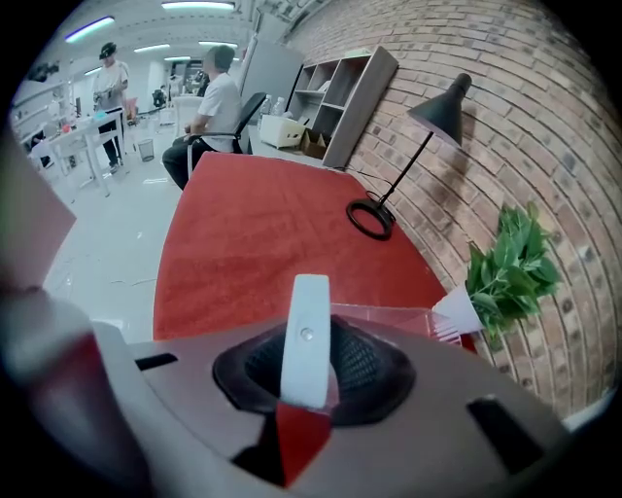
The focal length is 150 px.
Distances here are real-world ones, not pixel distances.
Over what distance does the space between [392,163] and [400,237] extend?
312 millimetres

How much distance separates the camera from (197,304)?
14.8 cm

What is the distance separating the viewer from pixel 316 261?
0.258m

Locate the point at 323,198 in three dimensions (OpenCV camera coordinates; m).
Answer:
(0.024, -0.132, 0.399)

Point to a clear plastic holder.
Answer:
[389, 320]

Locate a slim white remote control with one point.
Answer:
(308,336)

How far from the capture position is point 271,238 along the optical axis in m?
0.252

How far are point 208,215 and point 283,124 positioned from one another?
55.9 cm

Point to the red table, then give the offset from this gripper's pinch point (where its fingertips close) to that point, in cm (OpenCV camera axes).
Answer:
(263, 234), offset (-8.3, -7.2, 14.5)

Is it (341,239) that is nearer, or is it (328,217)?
(341,239)

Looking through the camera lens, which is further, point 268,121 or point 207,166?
point 268,121

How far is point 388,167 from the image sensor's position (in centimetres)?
52.1

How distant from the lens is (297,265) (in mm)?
239

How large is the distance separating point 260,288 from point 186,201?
23.4 centimetres

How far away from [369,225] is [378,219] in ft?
0.212

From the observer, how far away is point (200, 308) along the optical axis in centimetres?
14.7

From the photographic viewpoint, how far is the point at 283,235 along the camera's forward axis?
0.874 ft

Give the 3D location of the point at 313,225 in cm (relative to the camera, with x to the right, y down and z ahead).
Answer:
(-0.2, -4.5, 31.4)

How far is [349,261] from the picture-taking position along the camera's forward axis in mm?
286

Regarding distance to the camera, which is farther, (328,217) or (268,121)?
(268,121)
